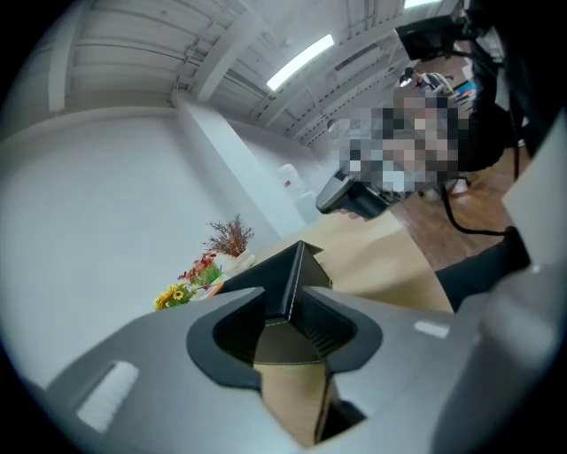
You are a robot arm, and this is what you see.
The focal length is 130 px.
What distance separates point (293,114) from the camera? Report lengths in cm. 274.2 cm
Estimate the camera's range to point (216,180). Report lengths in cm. 111.7 cm
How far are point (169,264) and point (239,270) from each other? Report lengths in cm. 51.8 cm
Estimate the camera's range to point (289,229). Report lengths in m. 1.246 m
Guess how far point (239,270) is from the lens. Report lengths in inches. 23.5 in
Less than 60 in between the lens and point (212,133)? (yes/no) yes
